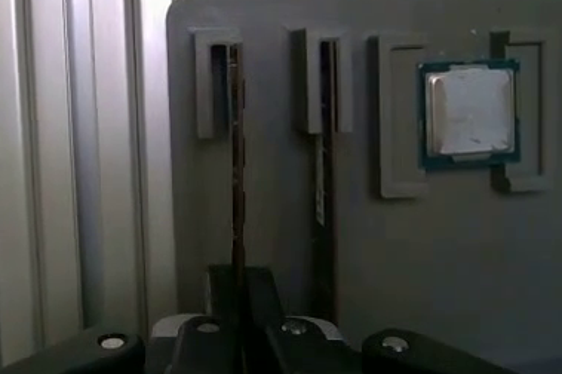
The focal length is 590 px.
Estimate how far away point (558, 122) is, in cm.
21.6
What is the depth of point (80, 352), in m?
0.101
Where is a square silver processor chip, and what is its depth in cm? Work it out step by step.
Location: (470, 97)
Edge pixels: (470, 66), (470, 158)
Apparent size = 158 - 66 = 92 px
Actual size: about 3.2 cm
Distance from the camera = focal length * actual size / apparent size = 590 * 3.2 / 92 = 20.5 cm
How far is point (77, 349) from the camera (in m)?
0.101
